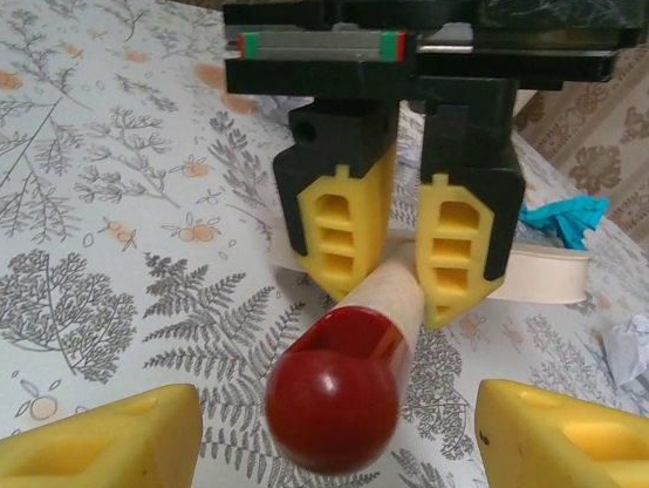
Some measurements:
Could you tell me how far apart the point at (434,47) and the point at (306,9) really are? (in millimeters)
They're about 31 mm apart.
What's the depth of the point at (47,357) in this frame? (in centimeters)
Estimated at 19.1 cm.
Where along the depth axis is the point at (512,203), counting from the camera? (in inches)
Somewhere near 4.4 in.
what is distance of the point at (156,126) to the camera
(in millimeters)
About 322 mm from the camera.
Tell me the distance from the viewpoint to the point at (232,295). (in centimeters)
25.0 cm.
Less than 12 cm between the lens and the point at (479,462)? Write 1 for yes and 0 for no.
0
